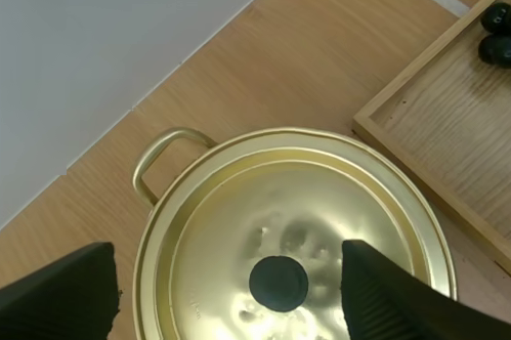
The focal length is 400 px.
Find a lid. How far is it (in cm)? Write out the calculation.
Location: (244, 220)
Edges: (135, 267), (452, 264)
Size in pixels = sqrt((452 - 135)^2 + (267 - 264)^2) = 317 px
Actual size ≈ 16.8 cm
Depth = focal length * actual size / size in pixels = 400 * 16.8 / 317 = 21.2 cm
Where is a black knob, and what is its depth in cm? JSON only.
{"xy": [278, 284], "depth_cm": 18.4}
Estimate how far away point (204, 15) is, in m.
0.329
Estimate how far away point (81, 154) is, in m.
0.342
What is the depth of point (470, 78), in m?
0.287
